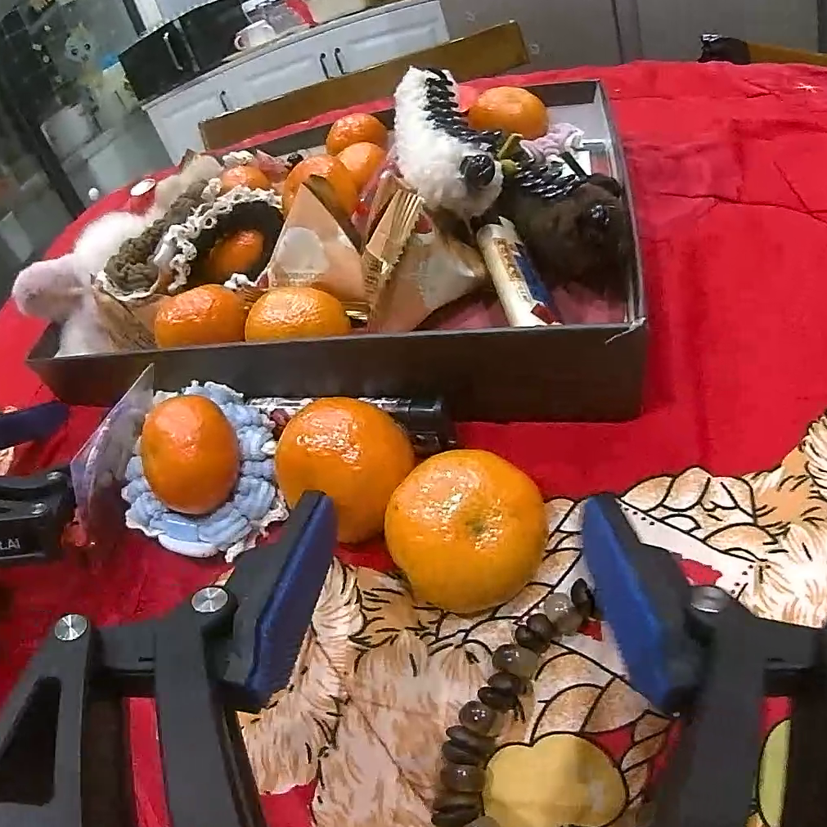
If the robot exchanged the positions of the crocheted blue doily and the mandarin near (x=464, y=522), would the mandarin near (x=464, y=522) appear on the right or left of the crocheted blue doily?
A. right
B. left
B
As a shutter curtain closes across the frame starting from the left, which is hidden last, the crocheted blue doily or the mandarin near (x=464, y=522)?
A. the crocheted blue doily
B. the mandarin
B
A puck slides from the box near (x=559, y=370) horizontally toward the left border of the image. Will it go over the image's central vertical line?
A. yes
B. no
A
